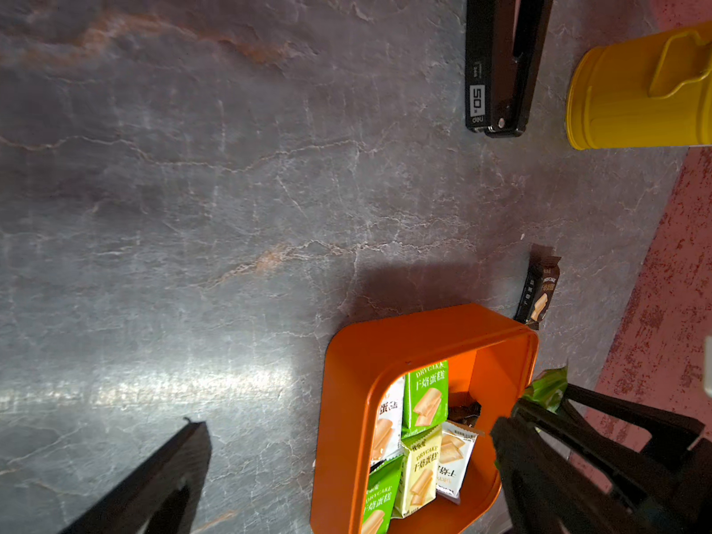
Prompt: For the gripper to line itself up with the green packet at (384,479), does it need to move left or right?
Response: Right

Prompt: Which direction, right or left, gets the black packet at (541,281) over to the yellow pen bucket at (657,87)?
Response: Right

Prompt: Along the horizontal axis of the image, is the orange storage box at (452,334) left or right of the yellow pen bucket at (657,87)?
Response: Left

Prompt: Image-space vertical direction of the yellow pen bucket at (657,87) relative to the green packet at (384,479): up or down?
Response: Up

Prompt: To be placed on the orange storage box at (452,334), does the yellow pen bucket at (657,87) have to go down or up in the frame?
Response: Down

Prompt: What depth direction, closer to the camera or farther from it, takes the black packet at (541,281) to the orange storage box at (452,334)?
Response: Closer

